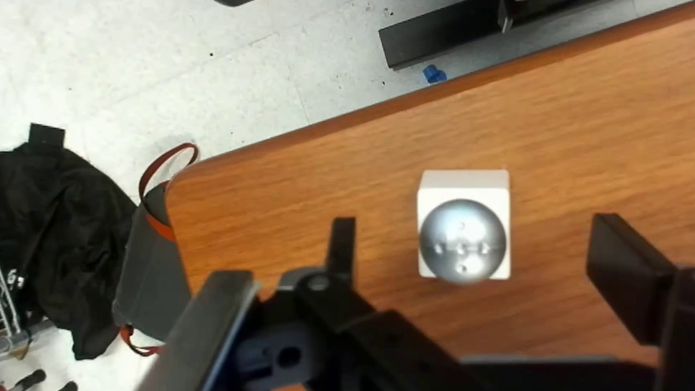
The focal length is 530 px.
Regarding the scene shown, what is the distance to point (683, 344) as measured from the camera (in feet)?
0.293

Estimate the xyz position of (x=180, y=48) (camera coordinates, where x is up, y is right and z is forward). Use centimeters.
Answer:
(28.7, -32.4, 104.6)

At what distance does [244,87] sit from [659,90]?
0.899 m

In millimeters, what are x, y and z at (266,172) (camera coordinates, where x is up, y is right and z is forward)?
(10, -36, 240)

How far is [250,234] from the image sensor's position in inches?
9.78

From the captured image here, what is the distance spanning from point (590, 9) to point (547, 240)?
0.768 meters

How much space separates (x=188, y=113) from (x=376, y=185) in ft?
2.970

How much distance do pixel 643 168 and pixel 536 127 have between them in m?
0.044

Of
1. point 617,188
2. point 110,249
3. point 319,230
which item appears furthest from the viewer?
point 110,249

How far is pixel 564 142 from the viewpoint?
202 mm

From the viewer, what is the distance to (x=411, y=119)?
217mm

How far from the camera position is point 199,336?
0.333 ft

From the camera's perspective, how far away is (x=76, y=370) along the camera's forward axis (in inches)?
48.75

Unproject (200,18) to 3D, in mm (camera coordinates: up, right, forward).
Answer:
(339, -279, 1026)

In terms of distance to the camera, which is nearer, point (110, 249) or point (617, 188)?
point (617, 188)

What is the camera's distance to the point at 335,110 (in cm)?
97.0

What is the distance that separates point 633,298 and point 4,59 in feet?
4.402

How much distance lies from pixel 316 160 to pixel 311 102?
76.9cm

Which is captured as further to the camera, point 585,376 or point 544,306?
point 544,306

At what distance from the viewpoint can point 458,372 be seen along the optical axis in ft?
0.277

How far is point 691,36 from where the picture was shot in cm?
18.5

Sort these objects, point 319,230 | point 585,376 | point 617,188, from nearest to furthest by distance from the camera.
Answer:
point 585,376
point 617,188
point 319,230

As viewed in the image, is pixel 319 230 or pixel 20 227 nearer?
pixel 319 230
